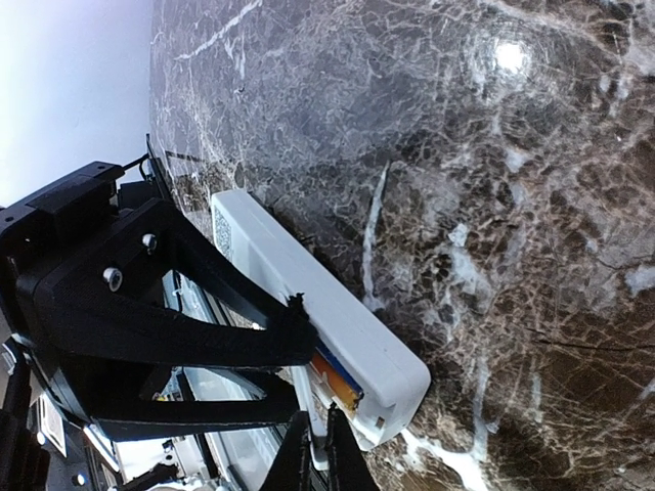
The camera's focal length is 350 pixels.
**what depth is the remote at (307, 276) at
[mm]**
128 mm

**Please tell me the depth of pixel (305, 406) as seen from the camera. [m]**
0.112 m

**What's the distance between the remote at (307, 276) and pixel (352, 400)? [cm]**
4.8 cm

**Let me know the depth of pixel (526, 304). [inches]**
2.7 in

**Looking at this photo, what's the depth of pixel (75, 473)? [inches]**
141.9 in

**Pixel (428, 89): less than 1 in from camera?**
No

